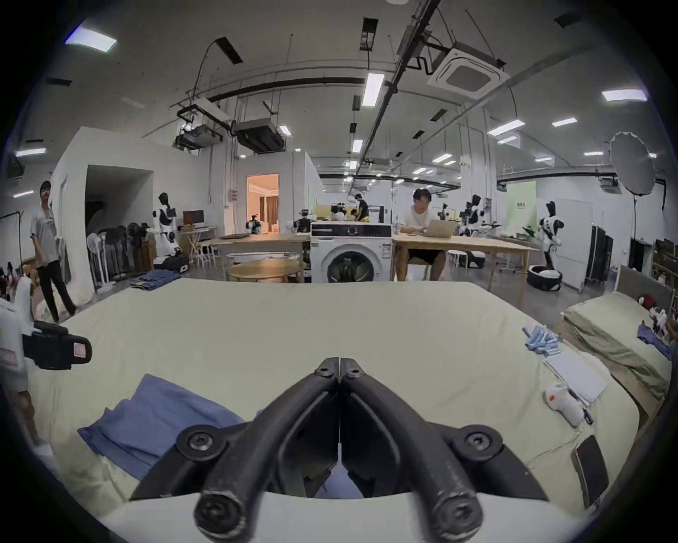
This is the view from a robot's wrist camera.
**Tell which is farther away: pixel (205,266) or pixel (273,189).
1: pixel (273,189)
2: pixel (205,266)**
1: pixel (273,189)

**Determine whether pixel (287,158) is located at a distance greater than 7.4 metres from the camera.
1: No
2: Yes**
1: No

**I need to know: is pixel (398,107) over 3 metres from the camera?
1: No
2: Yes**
2: Yes

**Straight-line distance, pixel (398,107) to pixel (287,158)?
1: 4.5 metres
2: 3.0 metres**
1: 4.5 metres

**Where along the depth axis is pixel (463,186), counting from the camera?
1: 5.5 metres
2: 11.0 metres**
1: 5.5 metres

